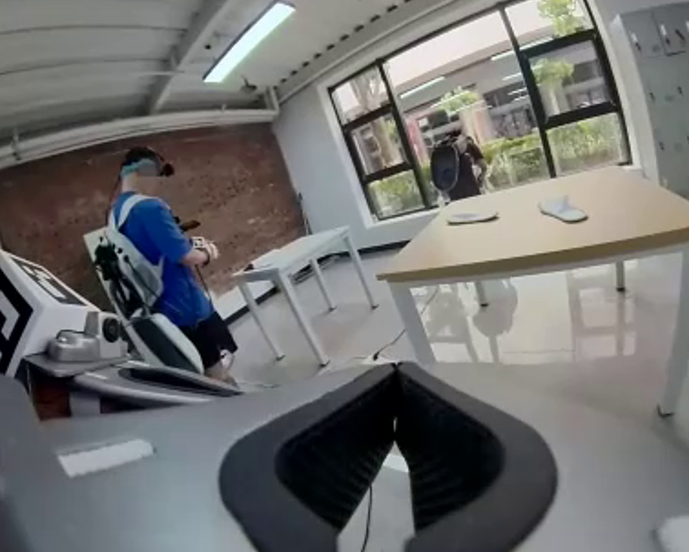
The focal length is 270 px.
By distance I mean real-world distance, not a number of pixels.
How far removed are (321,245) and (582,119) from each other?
2.892 metres

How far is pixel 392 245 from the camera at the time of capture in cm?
371.5

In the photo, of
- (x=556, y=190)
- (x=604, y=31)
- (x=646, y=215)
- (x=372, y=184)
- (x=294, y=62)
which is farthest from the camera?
(x=372, y=184)

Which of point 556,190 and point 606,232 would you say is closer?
point 606,232

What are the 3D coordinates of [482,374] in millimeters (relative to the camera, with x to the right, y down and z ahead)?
(636, 495, 1199)

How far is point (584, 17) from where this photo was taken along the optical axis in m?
1.286

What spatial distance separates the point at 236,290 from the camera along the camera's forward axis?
3.477m

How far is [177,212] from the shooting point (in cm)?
295.6

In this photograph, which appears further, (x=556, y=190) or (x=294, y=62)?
(x=294, y=62)

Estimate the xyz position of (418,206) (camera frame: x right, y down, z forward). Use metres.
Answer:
(0.974, -0.922, 3.488)

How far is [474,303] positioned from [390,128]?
2557mm

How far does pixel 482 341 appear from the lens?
1397mm

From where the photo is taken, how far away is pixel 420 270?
78.3cm

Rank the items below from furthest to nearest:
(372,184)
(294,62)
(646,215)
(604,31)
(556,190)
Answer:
(372,184)
(294,62)
(604,31)
(556,190)
(646,215)

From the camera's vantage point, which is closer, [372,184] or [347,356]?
[347,356]

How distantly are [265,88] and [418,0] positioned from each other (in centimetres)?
232.5

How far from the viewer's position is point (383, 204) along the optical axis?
149.30 inches

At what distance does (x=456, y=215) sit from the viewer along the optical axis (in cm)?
113.5

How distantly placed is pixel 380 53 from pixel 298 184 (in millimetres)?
2239

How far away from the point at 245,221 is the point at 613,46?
14.949ft

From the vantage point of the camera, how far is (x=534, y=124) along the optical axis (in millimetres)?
2206

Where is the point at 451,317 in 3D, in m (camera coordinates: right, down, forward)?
(0.694, 0.294, 1.738)

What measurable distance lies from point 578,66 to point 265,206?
4.215 metres
